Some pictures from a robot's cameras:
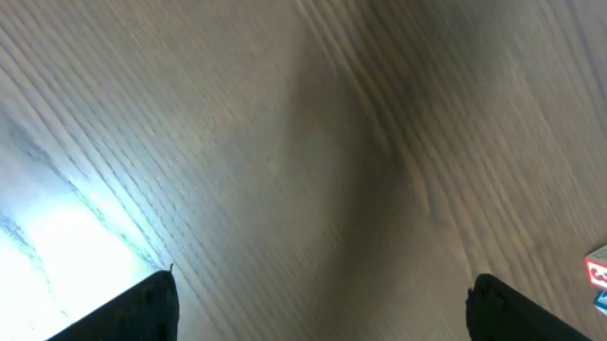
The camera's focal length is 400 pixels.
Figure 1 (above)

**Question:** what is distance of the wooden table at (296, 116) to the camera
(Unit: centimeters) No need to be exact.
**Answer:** Estimated at 29 cm.

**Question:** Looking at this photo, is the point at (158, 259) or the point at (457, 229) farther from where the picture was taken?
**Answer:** Probably the point at (457, 229).

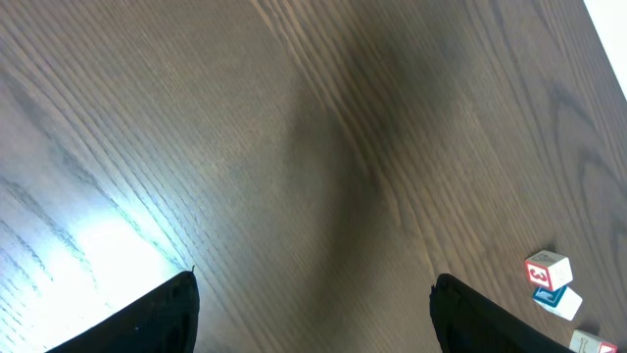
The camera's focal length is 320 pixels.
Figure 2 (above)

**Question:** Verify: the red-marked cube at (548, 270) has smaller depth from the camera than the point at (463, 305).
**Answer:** no

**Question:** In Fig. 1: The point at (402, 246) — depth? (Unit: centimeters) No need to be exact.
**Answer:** I'd say 32 cm.

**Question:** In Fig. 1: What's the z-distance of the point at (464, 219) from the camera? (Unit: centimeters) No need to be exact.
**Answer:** 33 cm from the camera.

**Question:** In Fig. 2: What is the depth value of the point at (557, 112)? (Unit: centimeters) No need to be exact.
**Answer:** The point at (557, 112) sits about 38 cm away.

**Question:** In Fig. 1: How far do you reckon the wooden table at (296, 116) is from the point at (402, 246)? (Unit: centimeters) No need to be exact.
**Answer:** ~14 cm

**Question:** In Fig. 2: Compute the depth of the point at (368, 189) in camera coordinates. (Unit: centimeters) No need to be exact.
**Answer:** Depth: 32 cm.

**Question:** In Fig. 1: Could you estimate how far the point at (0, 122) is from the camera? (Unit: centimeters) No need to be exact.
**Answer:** Its depth is about 25 cm.

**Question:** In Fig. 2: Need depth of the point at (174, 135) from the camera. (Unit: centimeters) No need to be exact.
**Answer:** It's about 27 cm away.

